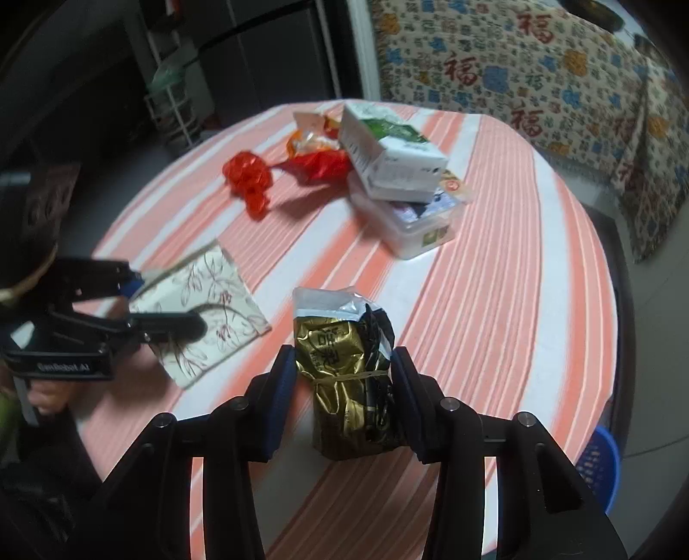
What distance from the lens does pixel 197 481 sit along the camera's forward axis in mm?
103

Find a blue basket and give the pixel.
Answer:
(599,465)

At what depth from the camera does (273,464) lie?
0.363 feet

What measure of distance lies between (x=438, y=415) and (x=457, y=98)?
941 millimetres

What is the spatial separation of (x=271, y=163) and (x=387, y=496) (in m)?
0.337

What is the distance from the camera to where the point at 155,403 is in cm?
13.6

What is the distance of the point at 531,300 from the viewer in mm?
136

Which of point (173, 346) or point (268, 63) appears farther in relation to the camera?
point (268, 63)

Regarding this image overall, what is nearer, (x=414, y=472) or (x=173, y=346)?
(x=414, y=472)

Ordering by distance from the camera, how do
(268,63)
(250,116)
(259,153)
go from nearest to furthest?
(259,153) → (268,63) → (250,116)

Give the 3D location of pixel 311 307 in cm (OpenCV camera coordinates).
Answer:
(-1.2, 0.9, 10.4)

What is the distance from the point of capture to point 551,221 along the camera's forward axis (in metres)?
0.168

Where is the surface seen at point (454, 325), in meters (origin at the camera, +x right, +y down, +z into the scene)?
(0.065, 0.023, 0.140)

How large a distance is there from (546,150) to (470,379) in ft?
3.015

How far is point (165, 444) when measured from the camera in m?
0.047

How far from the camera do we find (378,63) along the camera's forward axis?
66.7 cm

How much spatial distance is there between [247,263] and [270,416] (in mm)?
151

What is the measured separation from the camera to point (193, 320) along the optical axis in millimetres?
130

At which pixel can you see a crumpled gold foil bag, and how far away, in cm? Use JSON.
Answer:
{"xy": [345, 379], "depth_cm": 9.0}

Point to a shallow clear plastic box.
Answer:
(409, 224)
